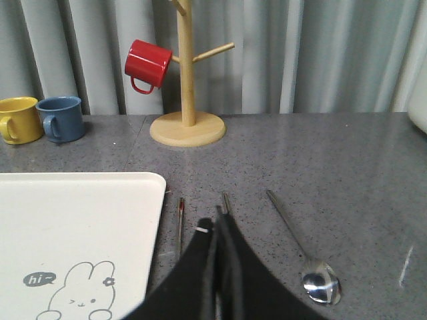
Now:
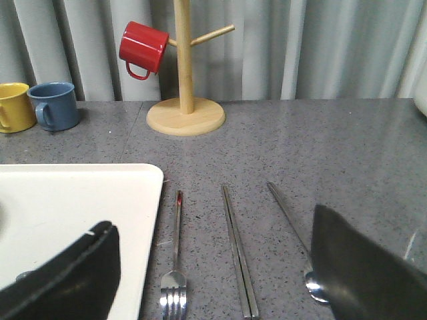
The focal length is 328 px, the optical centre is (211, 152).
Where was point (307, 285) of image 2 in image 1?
[305, 286]
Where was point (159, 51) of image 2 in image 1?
[163, 67]
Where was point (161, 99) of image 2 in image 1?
[163, 113]
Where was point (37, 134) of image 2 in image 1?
[44, 145]
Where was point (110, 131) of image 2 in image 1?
[114, 143]
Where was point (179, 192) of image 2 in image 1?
[181, 199]
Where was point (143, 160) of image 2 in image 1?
[146, 169]
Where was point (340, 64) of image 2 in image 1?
[336, 79]
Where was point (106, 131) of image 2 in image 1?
[110, 142]
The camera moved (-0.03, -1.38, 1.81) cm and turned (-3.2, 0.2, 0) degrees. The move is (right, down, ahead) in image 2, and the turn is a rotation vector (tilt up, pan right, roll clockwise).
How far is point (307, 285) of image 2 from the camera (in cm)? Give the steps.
Same point in image 1: (305, 286)
Lens distortion: small
With the camera's turn undone = (305, 286) rotated by (3.2, -0.2, 0) degrees = (302, 265)
Disparity in y = 265 − 285 = -20 px
Pixels from centre = 265 − 152 = 113 px
Depth = (focal length × move down − pixels from centre × move ahead) / disparity = (328 × (-1.38) − 113 × 1.81) / (-20) = (-452.64 − 204.53) / (-20) = -657.17 / (-20) = 32.9 cm
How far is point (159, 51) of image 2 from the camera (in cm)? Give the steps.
Same point in image 1: (163, 67)
Lens distortion: small
With the camera's turn undone = (163, 67) rotated by (3.2, -0.2, 0) degrees = (161, 47)
Disparity in y = 47 − 51 = -4 px, too small to triangulate
Depth by eye ≈ 55.0 cm
